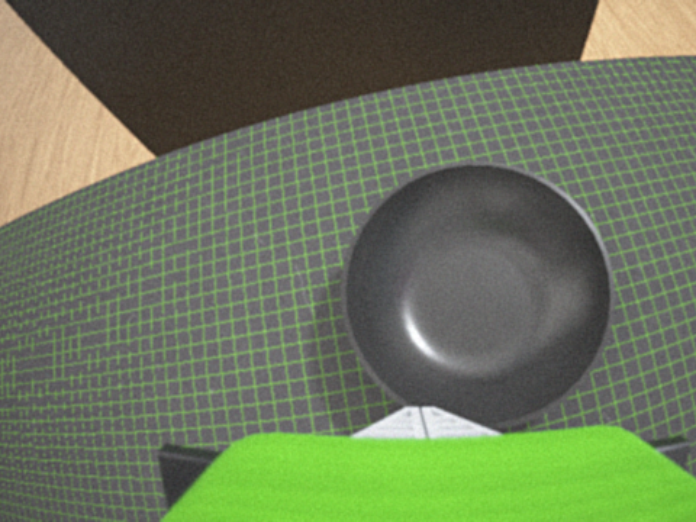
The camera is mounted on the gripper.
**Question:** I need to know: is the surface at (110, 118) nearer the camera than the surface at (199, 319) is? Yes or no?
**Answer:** no

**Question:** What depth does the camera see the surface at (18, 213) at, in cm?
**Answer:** approximately 149.3 centimetres

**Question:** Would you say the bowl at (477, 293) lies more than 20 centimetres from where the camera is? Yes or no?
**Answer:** yes

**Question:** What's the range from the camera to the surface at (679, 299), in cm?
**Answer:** approximately 22.1 centimetres

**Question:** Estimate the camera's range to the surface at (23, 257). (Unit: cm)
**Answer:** approximately 35.3 centimetres

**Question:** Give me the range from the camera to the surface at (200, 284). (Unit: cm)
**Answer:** approximately 29.5 centimetres

